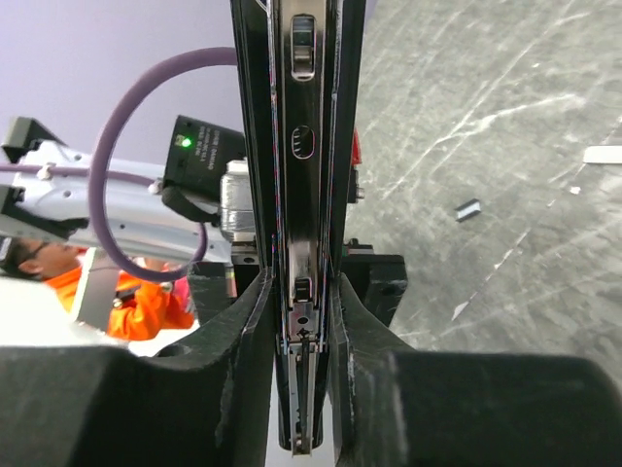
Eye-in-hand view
Question: how far is the stapler at pixel (x=306, y=195) from the staples at pixel (x=468, y=208) in real life
Answer: about 29.5 centimetres

Question: I want to know how far the stapler at pixel (x=306, y=195) is from the camera.
Answer: about 11.4 centimetres

Question: Need depth of the staples at pixel (x=468, y=208) from the camera.
Answer: about 36.8 centimetres

Question: Tell me which of pixel (x=200, y=442) and pixel (x=259, y=151) sits nearer to the lens.
Answer: pixel (x=200, y=442)

Question: Estimate the camera's range to pixel (x=391, y=94).
Answer: about 54.1 centimetres

Question: More than 20 centimetres between the camera and pixel (x=411, y=232)?
Answer: yes

Question: Please give distance of pixel (x=411, y=232) from pixel (x=259, y=151).
Answer: about 34.9 centimetres

